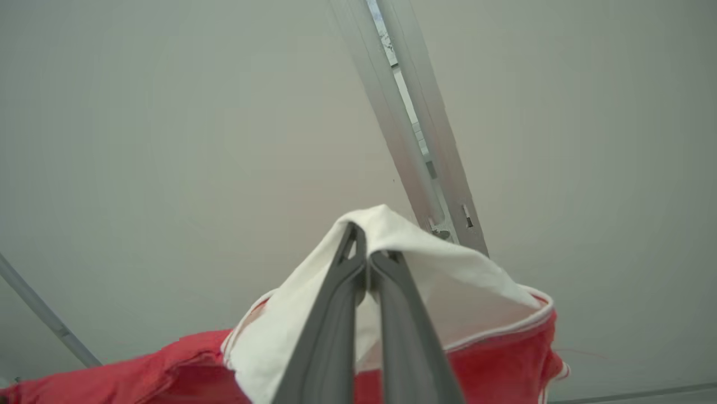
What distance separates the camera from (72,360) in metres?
0.617

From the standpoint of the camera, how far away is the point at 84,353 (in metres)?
0.607
